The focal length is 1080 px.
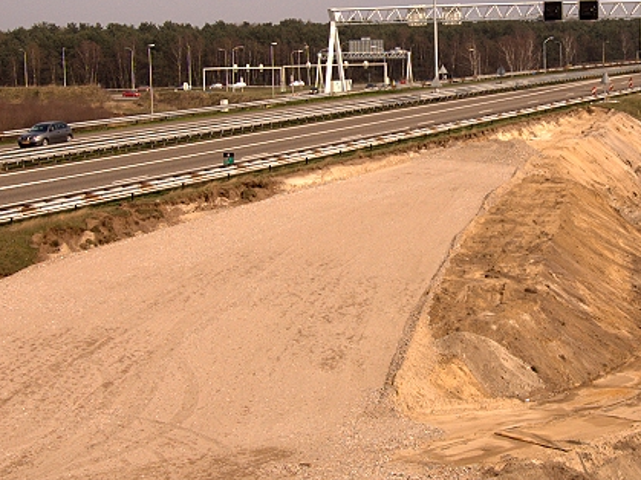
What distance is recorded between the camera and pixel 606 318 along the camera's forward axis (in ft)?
111

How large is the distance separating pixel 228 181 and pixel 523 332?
717 inches

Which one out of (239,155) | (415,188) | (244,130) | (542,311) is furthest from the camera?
(244,130)

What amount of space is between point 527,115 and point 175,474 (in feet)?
161

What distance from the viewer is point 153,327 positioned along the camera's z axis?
29.4 meters

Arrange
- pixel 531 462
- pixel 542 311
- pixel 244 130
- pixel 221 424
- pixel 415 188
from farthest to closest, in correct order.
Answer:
pixel 244 130
pixel 415 188
pixel 542 311
pixel 221 424
pixel 531 462

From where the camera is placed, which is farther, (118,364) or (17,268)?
(17,268)

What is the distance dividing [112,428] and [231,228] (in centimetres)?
1440

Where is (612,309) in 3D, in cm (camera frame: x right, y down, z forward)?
(957, 232, 3499)

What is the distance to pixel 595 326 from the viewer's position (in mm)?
32684

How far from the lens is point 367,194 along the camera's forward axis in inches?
1680

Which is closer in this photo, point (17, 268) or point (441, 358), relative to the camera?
point (441, 358)

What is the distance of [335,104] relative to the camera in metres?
76.7

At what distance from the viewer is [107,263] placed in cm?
3409

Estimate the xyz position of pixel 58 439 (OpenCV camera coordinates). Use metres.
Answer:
(-5.27, 4.04, 23.60)

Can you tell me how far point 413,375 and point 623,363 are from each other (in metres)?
7.64

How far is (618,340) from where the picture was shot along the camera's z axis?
32685 millimetres

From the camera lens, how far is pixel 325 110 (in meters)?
71.2

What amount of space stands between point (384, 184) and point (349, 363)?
17.9m

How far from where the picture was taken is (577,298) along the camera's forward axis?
34.1 m

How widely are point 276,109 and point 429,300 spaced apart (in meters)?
46.3

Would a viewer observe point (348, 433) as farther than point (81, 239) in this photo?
No

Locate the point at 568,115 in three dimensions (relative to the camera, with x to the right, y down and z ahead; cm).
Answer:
(1564, -784, 6702)
